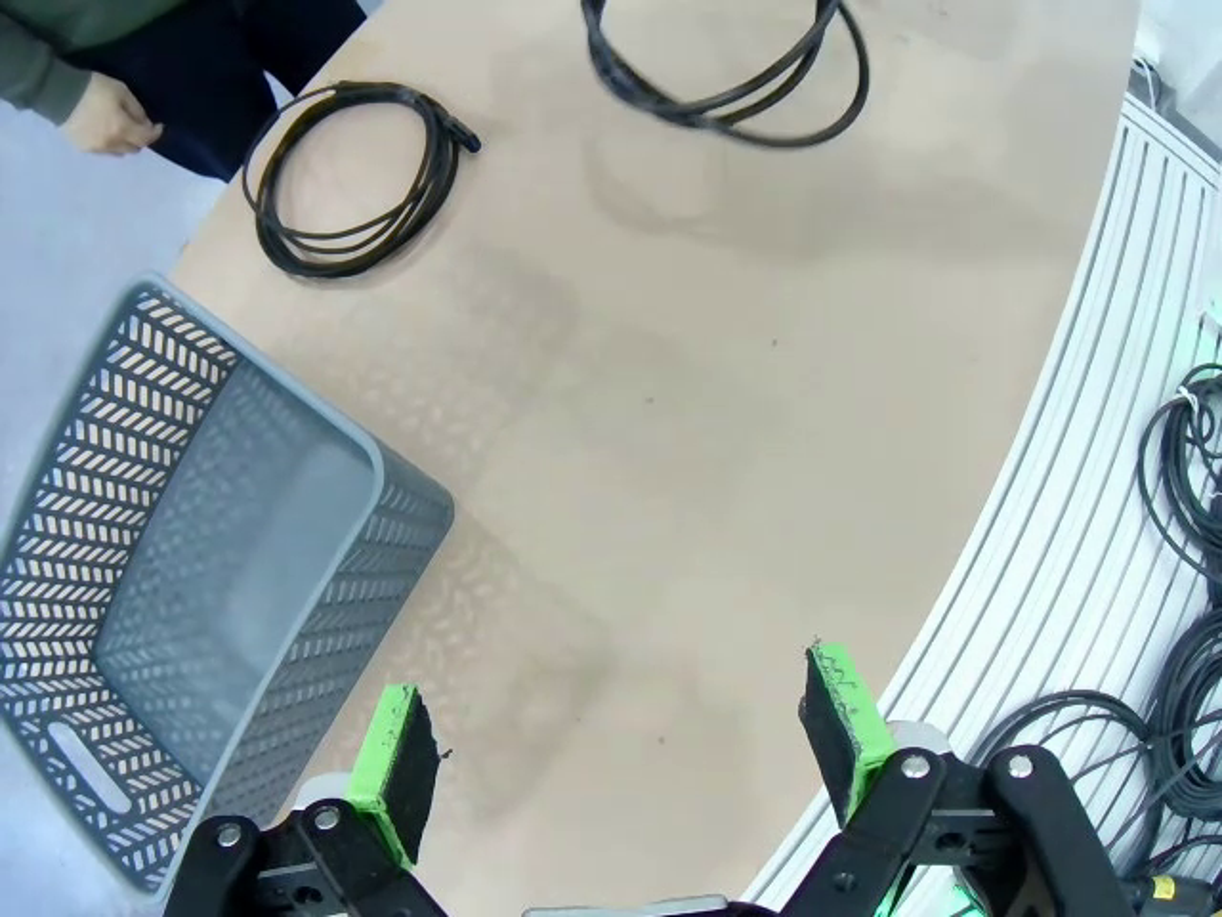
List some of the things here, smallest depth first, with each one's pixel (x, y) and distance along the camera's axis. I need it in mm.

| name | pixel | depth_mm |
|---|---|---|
| gray plastic basket | [205, 558] | 423 |
| coiled black cable | [352, 253] | 441 |
| coiled black cable | [1192, 532] | 469 |

